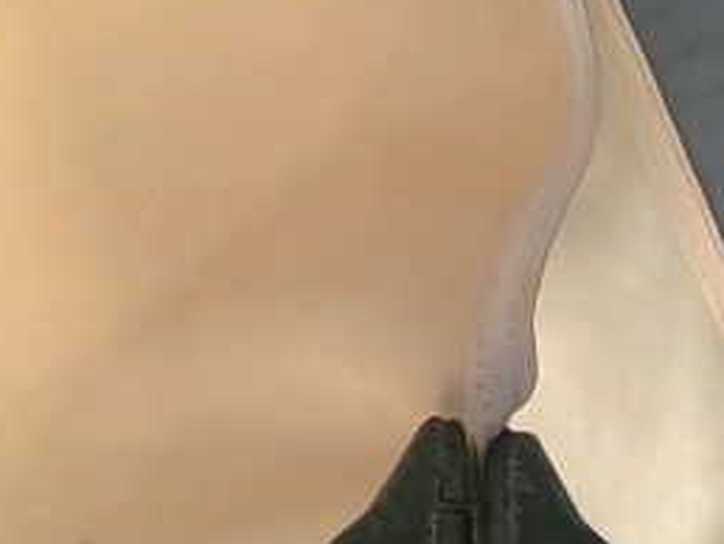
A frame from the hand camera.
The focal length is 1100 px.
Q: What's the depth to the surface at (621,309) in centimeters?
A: 22
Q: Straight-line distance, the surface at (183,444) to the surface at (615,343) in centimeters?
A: 10
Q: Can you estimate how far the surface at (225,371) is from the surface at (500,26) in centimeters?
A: 10
